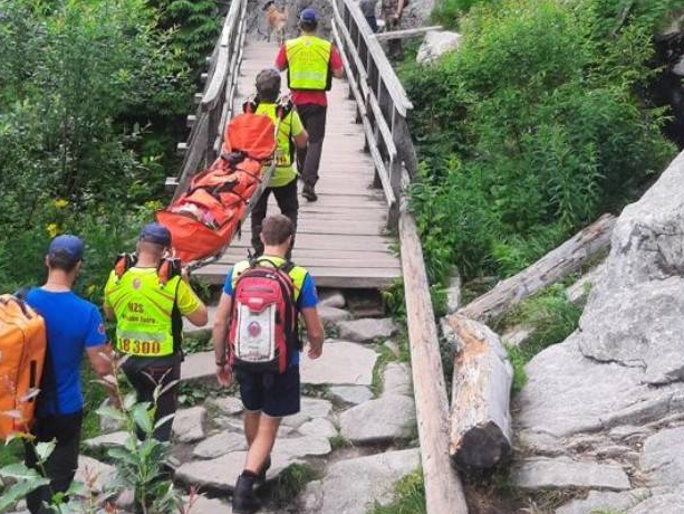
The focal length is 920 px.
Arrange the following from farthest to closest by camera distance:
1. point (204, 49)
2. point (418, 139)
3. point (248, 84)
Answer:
1. point (204, 49)
2. point (248, 84)
3. point (418, 139)

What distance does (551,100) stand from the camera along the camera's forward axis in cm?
957

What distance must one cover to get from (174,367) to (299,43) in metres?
4.78

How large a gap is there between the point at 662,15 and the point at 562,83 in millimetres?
1720

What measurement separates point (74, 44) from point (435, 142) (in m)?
4.89

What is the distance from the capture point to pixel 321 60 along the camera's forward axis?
8880mm

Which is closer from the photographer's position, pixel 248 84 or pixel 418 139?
pixel 418 139

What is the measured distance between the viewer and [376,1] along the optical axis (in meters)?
16.6

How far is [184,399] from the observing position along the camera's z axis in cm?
676

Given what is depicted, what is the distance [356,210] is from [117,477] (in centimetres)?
751

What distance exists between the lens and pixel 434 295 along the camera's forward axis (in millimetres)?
7923

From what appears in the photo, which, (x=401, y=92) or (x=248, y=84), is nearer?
(x=401, y=92)

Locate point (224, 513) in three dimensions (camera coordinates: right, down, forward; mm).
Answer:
(-671, 1465, 5275)

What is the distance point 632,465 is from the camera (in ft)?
16.1

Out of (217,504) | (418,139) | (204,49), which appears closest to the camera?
(217,504)

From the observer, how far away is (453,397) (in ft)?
18.7

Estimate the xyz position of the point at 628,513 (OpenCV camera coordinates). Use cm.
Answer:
(129, 116, 434)

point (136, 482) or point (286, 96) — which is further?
point (286, 96)

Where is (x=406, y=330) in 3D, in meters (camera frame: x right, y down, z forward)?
(0.52, 0.60, 7.66)

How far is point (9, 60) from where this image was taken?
802 cm

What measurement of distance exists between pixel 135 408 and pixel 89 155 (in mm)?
7795

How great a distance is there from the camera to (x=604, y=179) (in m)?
8.87

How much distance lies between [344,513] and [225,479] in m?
0.85
